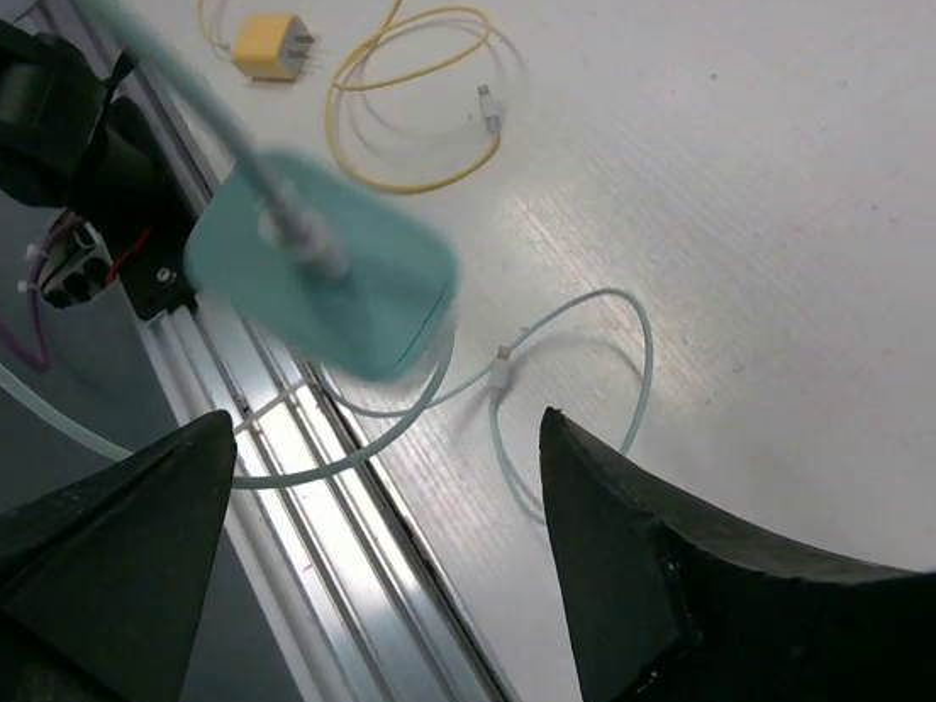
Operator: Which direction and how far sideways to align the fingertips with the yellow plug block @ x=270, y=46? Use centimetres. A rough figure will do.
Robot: 9 centimetres to the left
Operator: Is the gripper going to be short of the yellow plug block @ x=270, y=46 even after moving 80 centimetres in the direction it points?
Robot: no
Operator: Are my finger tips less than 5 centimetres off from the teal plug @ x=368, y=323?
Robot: yes
